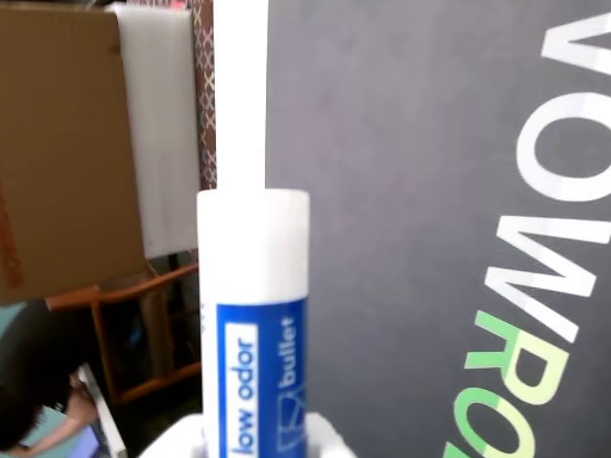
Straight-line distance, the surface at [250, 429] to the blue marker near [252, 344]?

1.7 centimetres.

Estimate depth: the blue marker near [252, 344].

7.9 centimetres.

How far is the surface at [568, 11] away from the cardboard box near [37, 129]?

55.7 centimetres.

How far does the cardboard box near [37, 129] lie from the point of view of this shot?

50.3 centimetres.

